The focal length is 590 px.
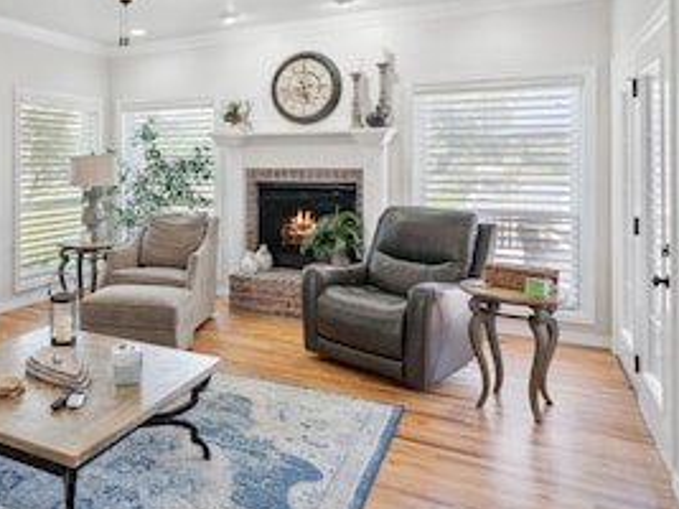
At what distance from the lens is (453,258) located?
4.21 m

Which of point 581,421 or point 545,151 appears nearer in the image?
point 581,421

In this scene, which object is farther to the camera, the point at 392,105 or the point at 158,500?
the point at 392,105

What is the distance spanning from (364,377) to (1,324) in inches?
113

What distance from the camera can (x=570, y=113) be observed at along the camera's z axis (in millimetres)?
4928

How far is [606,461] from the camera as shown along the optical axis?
3.21 m

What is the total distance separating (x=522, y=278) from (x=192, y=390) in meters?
1.91

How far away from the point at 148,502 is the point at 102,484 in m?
0.22

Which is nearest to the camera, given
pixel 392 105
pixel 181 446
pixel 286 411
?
pixel 181 446

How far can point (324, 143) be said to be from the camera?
537 cm

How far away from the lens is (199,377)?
249cm

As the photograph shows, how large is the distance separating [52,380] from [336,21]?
4.03 m

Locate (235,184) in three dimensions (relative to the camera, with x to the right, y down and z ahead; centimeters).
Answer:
(-104, -68, 561)

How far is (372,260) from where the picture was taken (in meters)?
4.43

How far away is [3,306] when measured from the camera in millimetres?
4732

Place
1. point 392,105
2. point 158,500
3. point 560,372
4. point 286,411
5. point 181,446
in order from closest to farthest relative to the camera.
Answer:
point 158,500 < point 181,446 < point 286,411 < point 560,372 < point 392,105

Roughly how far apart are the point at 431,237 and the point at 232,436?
1975mm

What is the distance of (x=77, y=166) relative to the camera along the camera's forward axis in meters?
4.55

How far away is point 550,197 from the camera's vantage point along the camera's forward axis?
506 cm

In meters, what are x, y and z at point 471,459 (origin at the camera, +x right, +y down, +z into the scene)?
(0.51, 0.88, 3.07)

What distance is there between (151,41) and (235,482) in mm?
4550

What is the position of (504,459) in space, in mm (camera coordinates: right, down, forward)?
(652, 878, 3120)

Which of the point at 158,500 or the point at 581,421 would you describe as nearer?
the point at 158,500
